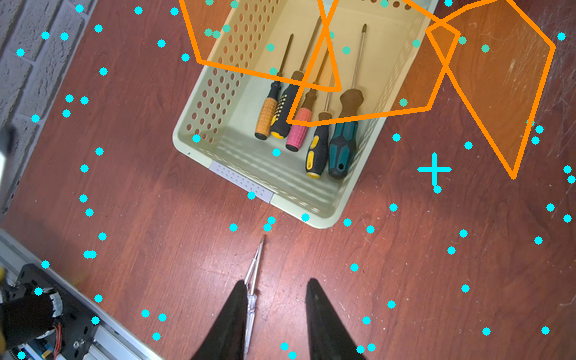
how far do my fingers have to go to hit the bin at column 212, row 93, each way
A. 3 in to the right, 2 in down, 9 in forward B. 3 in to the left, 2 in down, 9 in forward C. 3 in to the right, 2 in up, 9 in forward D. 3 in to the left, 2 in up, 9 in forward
D
